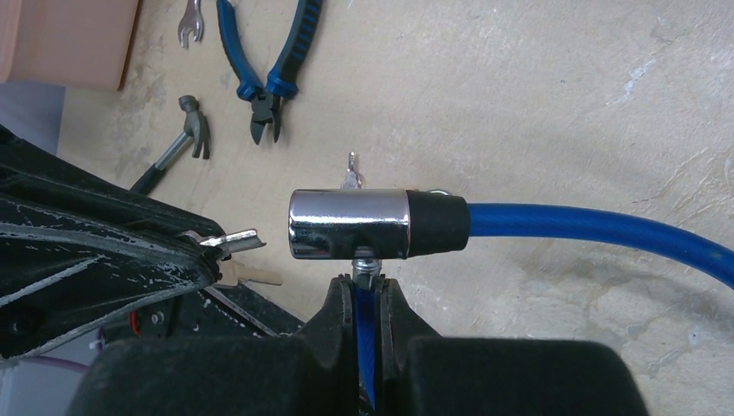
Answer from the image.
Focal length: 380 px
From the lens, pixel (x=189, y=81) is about 39 centimetres away.
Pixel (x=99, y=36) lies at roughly 41 centimetres from the camera.
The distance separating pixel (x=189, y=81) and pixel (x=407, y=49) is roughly 25 centimetres.
